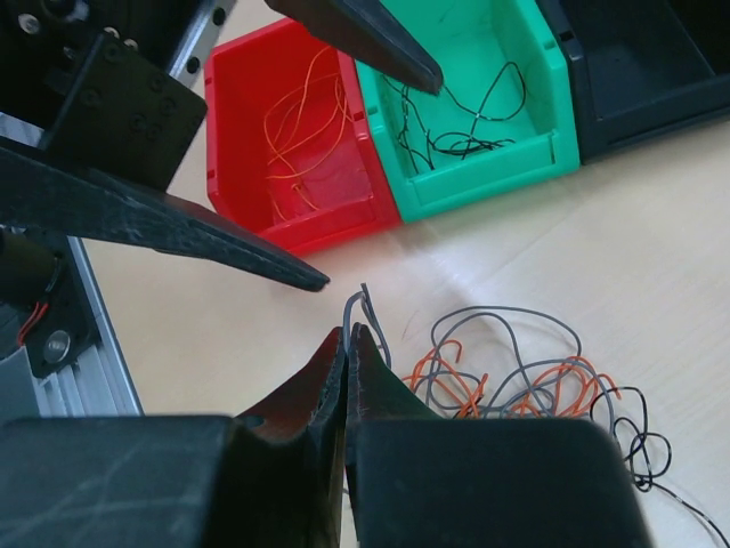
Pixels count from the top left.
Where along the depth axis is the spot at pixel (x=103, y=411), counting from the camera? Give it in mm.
372 millimeters.
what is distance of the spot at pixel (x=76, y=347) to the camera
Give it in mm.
398 millimeters.
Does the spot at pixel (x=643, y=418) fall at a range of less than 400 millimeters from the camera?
Yes.
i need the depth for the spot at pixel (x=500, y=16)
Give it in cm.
33.9 centimeters.
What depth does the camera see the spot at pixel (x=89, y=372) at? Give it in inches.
15.4 inches.
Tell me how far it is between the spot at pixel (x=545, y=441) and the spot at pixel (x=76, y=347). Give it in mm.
458 millimeters.
